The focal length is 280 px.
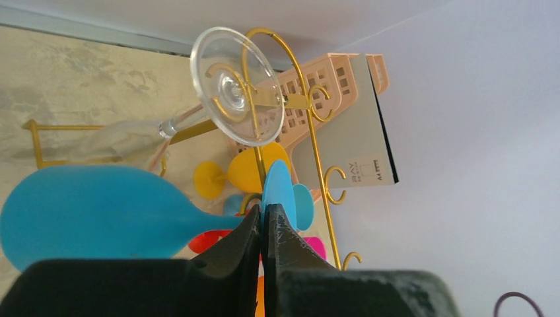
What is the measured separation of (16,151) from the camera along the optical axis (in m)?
0.337

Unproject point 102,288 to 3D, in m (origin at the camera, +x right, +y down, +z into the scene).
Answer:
(-0.021, 0.015, 0.032)

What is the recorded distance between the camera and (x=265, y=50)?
71.0 cm

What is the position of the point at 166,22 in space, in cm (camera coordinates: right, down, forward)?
(-20.2, -23.7, 48.1)

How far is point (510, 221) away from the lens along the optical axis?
0.674m

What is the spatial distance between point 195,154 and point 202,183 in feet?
0.182

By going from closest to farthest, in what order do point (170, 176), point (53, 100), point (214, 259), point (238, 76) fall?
1. point (214, 259)
2. point (238, 76)
3. point (53, 100)
4. point (170, 176)

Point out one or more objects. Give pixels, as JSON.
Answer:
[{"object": "blue wine glass", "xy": [99, 211]}, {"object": "clear glass", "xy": [236, 86]}]

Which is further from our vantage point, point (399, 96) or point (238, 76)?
point (399, 96)

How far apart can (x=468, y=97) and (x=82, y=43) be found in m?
0.794

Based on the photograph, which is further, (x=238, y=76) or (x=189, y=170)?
(x=189, y=170)

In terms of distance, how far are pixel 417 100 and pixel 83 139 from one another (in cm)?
73.9

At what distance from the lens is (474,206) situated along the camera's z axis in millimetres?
712

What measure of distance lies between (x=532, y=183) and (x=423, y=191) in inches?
9.10

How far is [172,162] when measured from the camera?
499mm

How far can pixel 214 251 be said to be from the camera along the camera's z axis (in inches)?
3.35

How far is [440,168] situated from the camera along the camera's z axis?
743mm

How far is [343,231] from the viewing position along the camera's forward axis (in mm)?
942
